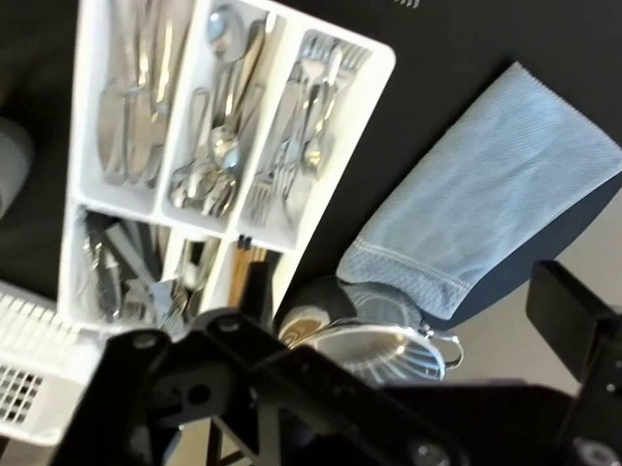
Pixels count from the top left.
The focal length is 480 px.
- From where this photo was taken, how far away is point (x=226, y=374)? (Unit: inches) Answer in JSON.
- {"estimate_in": 4.5}
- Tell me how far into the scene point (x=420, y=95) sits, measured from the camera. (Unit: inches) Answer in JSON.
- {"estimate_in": 21.1}
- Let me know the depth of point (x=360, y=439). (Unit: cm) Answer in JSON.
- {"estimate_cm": 7.3}
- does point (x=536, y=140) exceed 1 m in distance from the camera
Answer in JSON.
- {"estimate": false}
